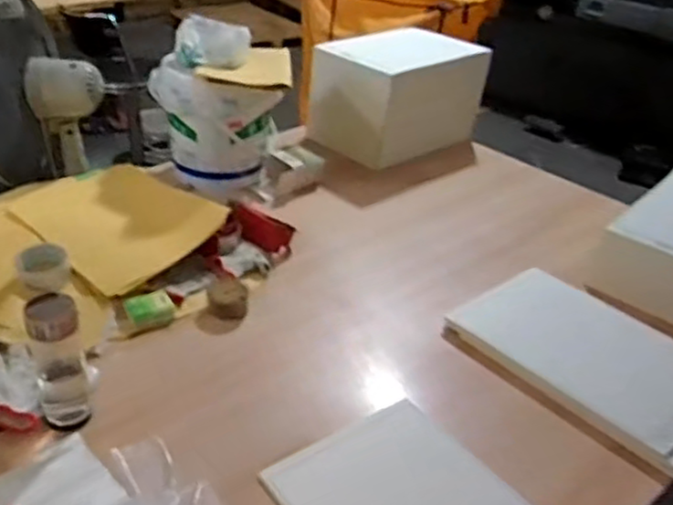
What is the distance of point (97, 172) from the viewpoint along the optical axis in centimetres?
147.7

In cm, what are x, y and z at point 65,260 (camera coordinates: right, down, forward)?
(-48.5, 1.4, 116.6)

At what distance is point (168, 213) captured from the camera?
4.066 feet

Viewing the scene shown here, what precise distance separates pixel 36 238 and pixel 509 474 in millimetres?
934

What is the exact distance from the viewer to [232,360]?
108.0cm

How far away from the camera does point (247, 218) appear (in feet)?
4.299

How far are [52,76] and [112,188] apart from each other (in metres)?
0.295

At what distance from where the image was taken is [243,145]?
144.7cm

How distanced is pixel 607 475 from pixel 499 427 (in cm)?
16.6

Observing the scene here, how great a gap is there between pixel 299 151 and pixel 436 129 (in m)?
0.373

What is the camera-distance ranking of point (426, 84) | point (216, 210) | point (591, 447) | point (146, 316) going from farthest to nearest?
point (426, 84) > point (216, 210) > point (146, 316) > point (591, 447)

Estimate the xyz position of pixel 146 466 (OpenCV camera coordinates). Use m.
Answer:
(-0.250, 0.280, 0.856)

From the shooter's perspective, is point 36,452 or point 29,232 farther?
point 29,232

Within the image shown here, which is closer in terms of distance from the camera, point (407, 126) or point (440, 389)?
point (440, 389)

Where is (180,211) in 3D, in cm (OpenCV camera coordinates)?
(-29.2, -7.6, 123.5)

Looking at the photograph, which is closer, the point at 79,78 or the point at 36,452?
the point at 36,452

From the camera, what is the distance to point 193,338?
1095mm

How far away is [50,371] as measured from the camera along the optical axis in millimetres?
868

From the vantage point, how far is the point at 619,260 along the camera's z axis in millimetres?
1332

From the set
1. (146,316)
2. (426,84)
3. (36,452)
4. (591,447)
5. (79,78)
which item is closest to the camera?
(36,452)

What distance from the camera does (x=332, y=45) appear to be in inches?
64.26

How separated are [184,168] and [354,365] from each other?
668 mm

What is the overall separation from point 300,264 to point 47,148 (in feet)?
2.329
